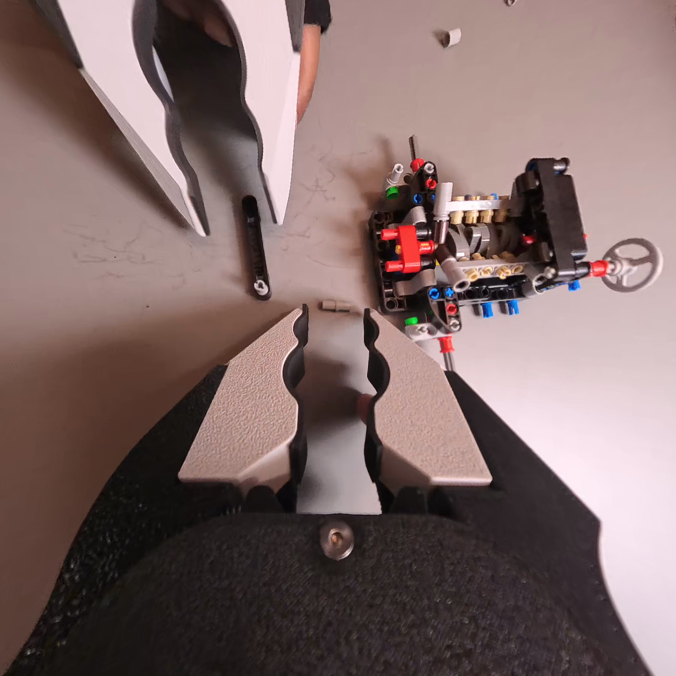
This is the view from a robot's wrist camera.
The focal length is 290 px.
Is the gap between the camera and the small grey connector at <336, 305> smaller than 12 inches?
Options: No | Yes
Yes

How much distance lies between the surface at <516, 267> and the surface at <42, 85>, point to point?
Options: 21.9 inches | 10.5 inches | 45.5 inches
10.5 inches

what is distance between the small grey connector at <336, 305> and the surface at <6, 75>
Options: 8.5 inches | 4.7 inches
8.5 inches

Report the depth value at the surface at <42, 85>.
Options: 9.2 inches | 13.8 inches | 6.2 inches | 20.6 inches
6.2 inches

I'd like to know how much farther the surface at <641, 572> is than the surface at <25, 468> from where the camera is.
0.8 inches

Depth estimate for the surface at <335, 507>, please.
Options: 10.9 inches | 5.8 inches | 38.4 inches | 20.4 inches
5.8 inches

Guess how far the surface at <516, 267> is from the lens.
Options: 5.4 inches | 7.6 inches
5.4 inches

